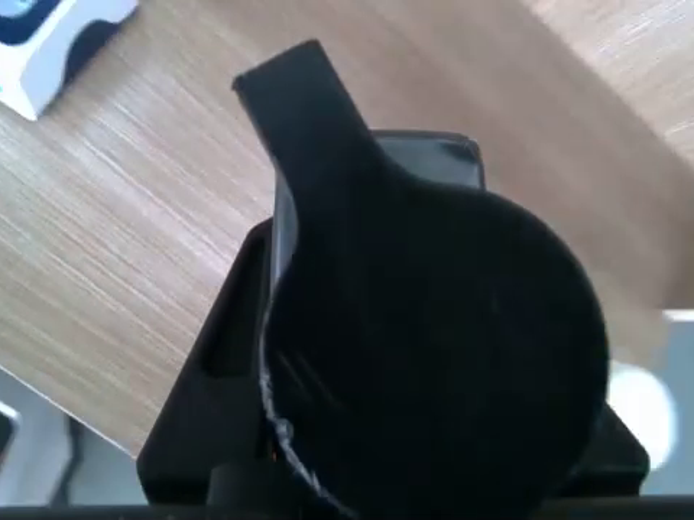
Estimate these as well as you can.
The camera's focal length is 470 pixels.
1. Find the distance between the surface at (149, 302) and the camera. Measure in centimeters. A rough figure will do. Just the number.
28
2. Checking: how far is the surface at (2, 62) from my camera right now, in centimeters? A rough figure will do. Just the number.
23
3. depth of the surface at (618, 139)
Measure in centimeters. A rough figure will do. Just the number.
44
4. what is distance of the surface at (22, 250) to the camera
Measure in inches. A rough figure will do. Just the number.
10
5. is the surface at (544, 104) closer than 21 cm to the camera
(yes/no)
no
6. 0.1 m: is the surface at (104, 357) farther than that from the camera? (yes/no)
yes
